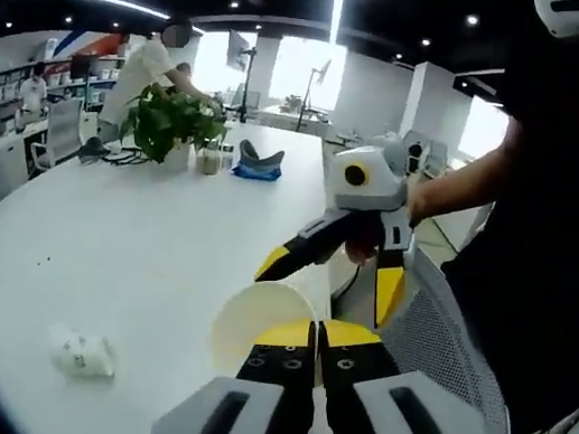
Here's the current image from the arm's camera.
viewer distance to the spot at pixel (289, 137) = 1.71 meters
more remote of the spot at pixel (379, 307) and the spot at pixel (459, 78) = the spot at pixel (459, 78)
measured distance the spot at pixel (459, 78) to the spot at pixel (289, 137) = 4.97 meters
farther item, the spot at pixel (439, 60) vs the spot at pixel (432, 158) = the spot at pixel (439, 60)
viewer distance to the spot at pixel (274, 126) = 3.46 meters
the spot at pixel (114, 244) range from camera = 0.42 meters
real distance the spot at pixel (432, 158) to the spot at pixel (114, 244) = 3.51 meters
